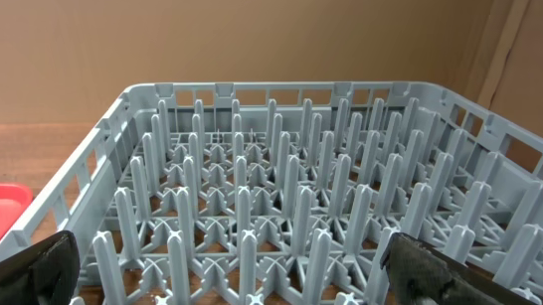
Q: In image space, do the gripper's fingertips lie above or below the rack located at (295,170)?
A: Below.
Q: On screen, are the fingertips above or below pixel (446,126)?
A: Below.
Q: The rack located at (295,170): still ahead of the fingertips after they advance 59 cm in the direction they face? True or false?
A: False.
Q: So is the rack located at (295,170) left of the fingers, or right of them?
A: Right.
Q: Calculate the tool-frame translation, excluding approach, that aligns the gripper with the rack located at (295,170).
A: 6.9 cm right / 12.1 cm down.
